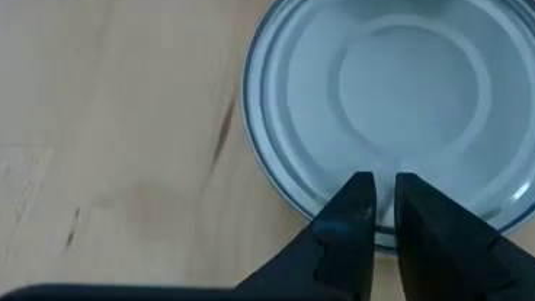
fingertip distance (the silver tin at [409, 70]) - 3.9 centimetres
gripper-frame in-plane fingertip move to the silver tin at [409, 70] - right 1.2 centimetres / up 2.4 centimetres
